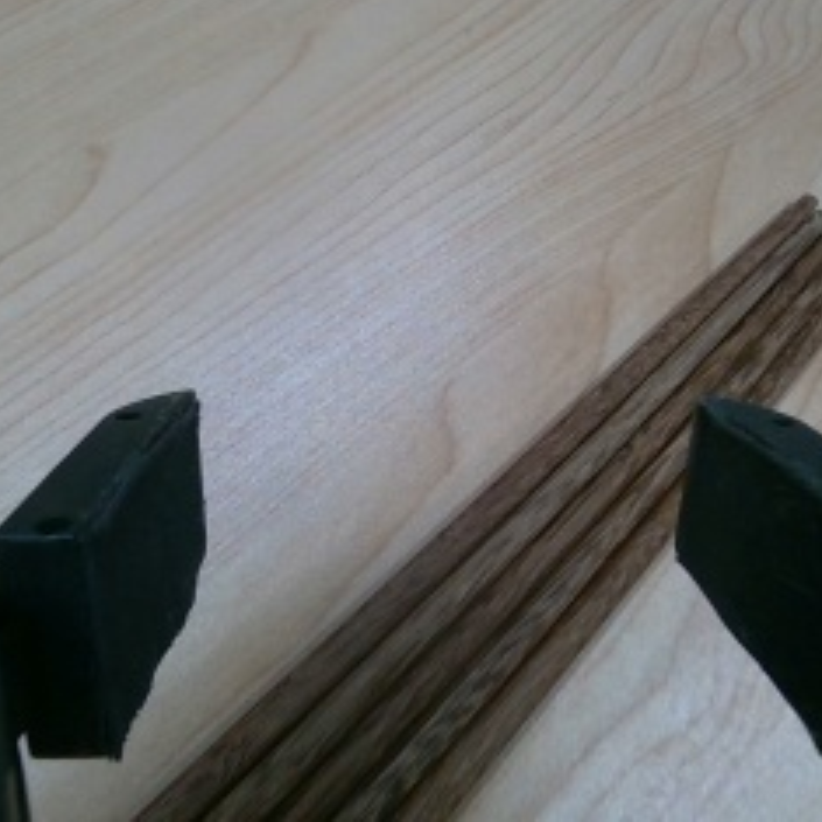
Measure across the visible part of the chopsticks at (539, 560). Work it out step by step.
Physical size: about 3.0 cm
Endpoints: (481, 498), (600, 626)
Size in the image = sqrt((600 - 481)^2 + (626 - 498)^2) = 175 px
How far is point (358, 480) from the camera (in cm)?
14.4
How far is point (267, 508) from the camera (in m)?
0.139
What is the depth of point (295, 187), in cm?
17.4
